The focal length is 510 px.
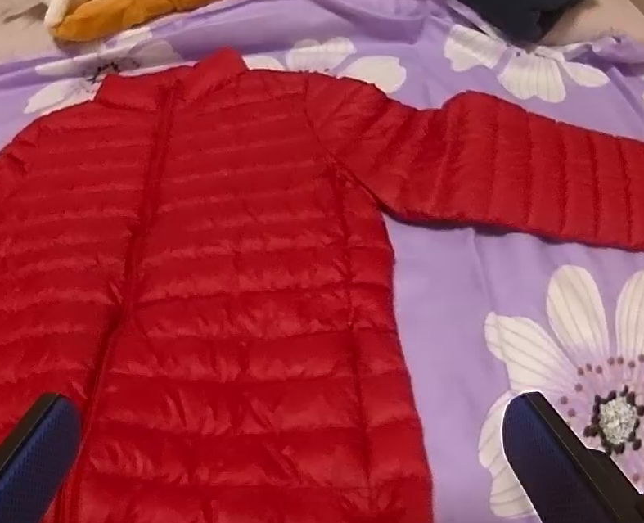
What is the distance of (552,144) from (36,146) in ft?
1.790

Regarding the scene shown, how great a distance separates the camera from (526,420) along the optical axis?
0.100m

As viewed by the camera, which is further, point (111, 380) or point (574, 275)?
point (574, 275)

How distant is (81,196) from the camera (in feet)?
1.449

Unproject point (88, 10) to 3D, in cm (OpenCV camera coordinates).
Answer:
(-32.2, -35.1, 58.7)

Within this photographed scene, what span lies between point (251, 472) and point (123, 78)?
49.7 cm

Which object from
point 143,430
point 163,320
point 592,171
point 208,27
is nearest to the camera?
point 143,430

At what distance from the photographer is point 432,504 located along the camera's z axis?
0.256 metres

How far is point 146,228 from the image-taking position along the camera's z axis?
411 mm

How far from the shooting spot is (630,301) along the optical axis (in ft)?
1.137

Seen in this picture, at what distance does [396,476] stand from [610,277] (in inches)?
9.45

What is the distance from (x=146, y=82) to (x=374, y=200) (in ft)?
1.103

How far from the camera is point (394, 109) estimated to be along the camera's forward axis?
0.493m

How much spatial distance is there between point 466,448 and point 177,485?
6.83 inches

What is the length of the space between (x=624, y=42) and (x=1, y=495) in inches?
29.79

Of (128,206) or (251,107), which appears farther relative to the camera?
(251,107)

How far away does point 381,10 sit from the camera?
1.954ft

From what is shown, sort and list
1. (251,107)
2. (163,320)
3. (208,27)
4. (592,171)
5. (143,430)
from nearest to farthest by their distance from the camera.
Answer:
1. (143,430)
2. (163,320)
3. (592,171)
4. (251,107)
5. (208,27)

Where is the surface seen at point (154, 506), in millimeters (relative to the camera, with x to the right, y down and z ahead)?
(-92, 137, 246)

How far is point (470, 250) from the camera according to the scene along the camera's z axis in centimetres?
38.8

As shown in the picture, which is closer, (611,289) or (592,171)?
(611,289)

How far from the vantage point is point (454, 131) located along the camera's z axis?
435 millimetres

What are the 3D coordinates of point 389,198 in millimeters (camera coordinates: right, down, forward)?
(56, -52, 414)
